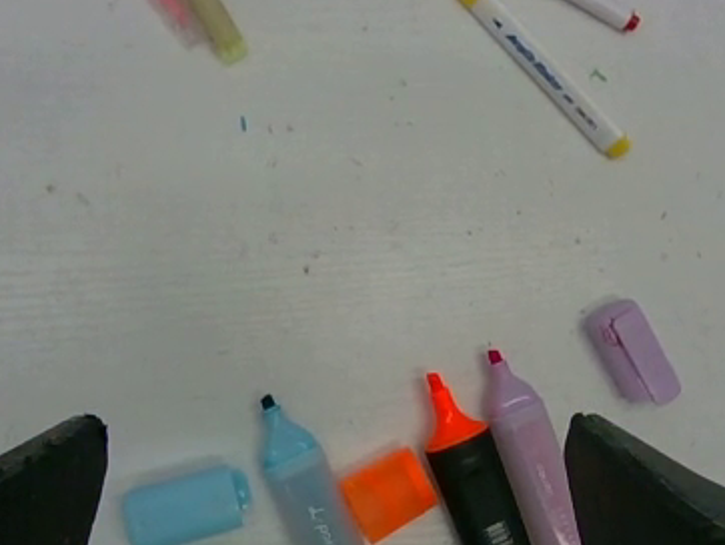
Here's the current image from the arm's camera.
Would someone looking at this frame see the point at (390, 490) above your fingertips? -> No.
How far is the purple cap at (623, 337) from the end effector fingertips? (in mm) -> Looks like 200 millimetres.
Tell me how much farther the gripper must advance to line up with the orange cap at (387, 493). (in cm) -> Approx. 6.1 centimetres.
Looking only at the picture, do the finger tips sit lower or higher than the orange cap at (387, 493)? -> The finger tips are higher in the picture.
